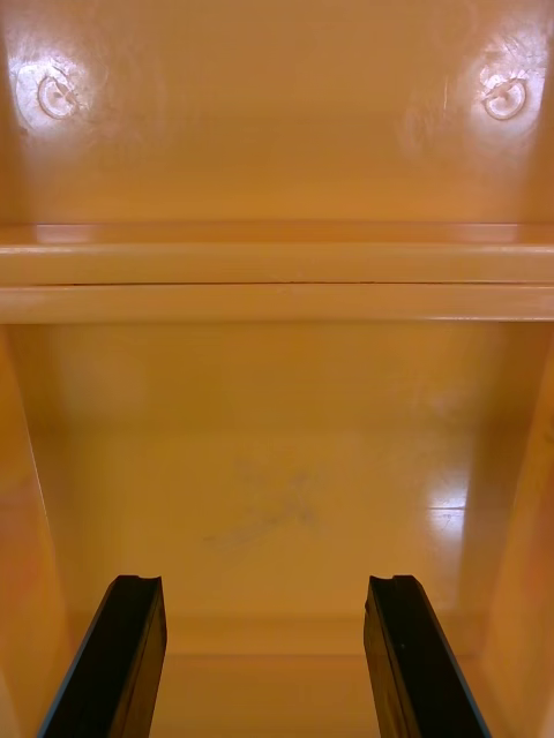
The camera is separated from the spot at pixel (297, 723) by 0.300m.
Measured from the camera, the spot at pixel (206, 382) is 0.259m away.
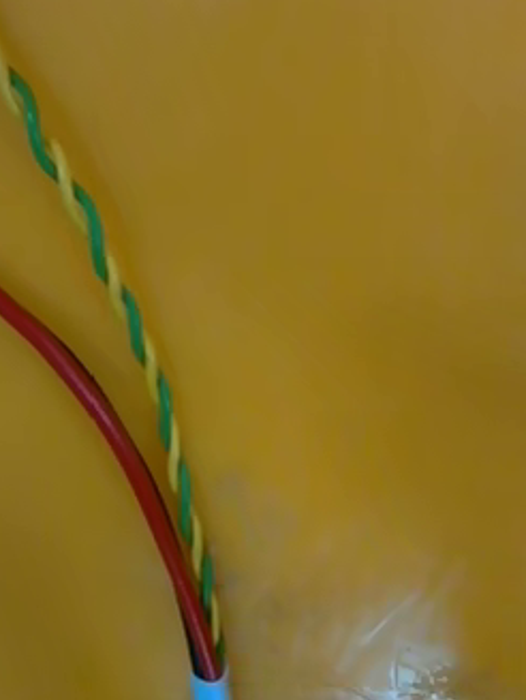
The camera is separated from the spot at pixel (229, 272) by 0.084m.
Measured from the camera, the spot at pixel (60, 579) is 0.098m away.
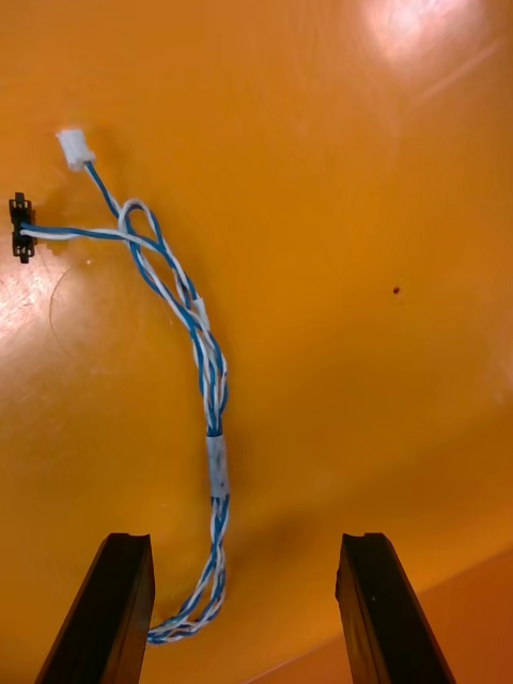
The camera is separated from the spot at pixel (115, 336) by 0.114m.
Measured from the camera, the spot at pixel (109, 392) is 0.118m away.
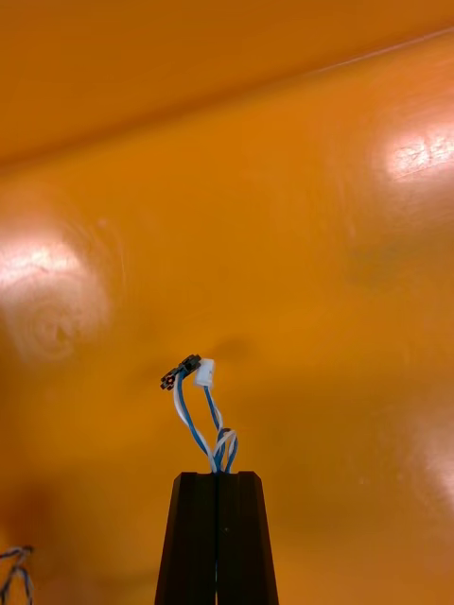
The camera is separated from the spot at pixel (247, 123) by 0.121m.
Measured from the camera, the spot at pixel (389, 526) is 0.142m away.
